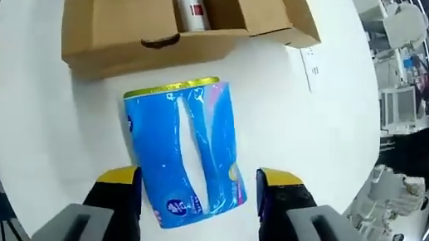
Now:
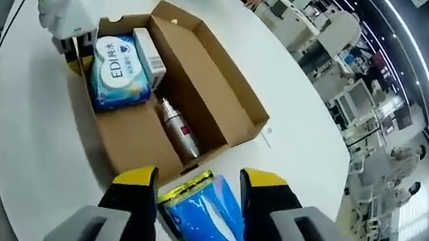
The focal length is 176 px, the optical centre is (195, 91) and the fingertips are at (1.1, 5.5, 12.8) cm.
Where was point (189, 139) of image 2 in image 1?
[199, 19]
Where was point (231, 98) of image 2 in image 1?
out of view
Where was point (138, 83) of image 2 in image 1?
out of view
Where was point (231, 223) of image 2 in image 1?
[207, 160]
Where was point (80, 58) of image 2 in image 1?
out of view
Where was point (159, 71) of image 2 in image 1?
out of view
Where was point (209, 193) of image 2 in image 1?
[195, 101]
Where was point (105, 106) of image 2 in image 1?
out of view
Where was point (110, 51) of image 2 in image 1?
out of view
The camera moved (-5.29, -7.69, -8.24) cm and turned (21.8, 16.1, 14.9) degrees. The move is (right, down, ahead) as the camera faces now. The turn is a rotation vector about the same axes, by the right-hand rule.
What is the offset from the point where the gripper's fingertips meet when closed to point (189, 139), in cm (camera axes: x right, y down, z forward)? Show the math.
In image 1: (199, 19)
Lens distortion: small
Without the rotation = (199, 19) rotated by (-21.8, -16.1, -14.9) degrees = (140, 96)
Shift in x = 140 - 189 = -49 px
Pixels from centre = 140 - 195 = -55 px
Depth = (focal length · move right - pixels from centre · move ahead) / shift = (176 · (-5.29) - (-55) · (-8.24)) / (-49) = (-931.04 - 453.2) / (-49) = -1384.24 / (-49) = 28.2 cm
Right of the camera ≈ -0.9 cm
Down from the camera ≈ 7.9 cm
From the fingertips = (right, down, depth) - fingertips = (-0.9, 7.9, 28.2) - (1.1, 5.5, 12.8) = (-2.0, 2.4, 15.4) cm
Would the fingertips close on that exact spot? no
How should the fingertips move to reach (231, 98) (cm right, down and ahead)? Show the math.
In image 1: out of view, so can't triangulate
Depth by eye ≈ 36.0 cm
Right of the camera ≈ 7.5 cm
Down from the camera ≈ 1.6 cm
From the fingertips = (right, down, depth) - fingertips = (7.5, 1.6, 36.0) - (1.1, 5.5, 12.8) = (6.4, -3.9, 23.2) cm
Would the fingertips close on that exact spot? no
